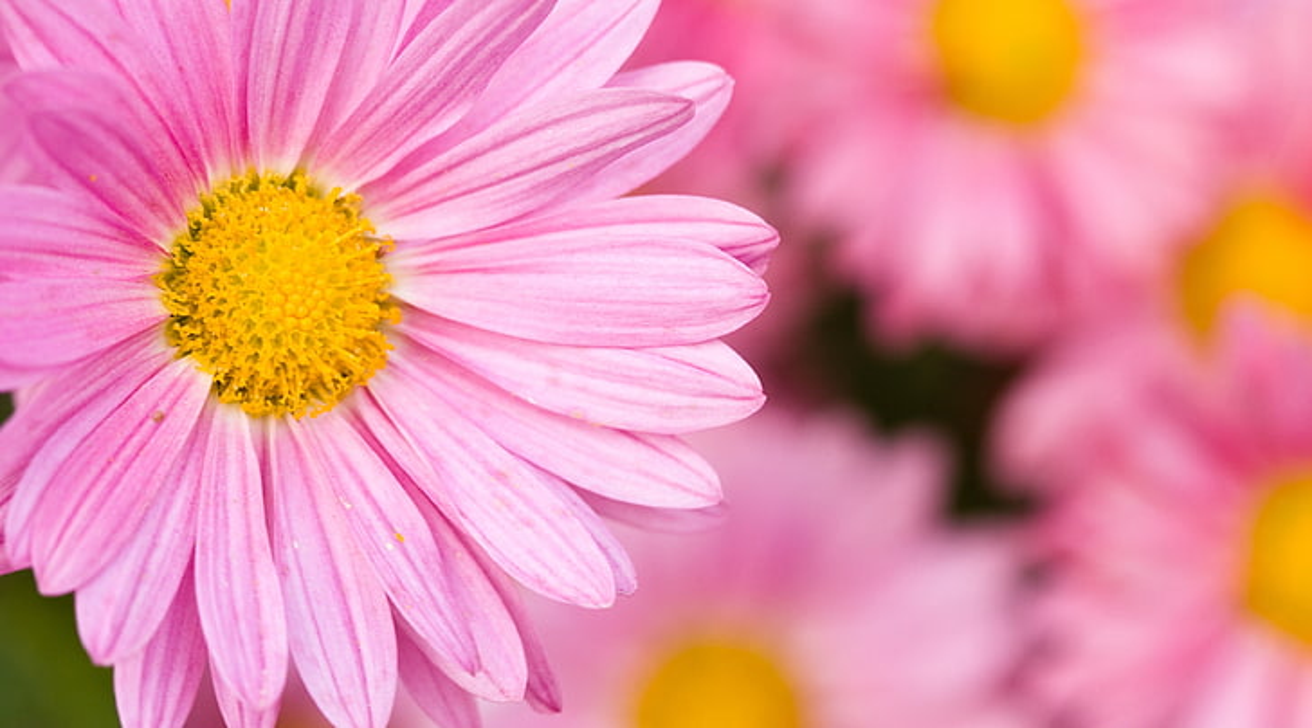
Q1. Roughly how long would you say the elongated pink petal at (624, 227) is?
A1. Around 0.9 inches, longest side.

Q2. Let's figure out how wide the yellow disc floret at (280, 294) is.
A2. Best guess: 0.6 inches.

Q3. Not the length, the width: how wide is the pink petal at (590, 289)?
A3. roughly 0.3 inches

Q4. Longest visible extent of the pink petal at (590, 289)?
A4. I make the pink petal at (590, 289) about 0.9 inches.

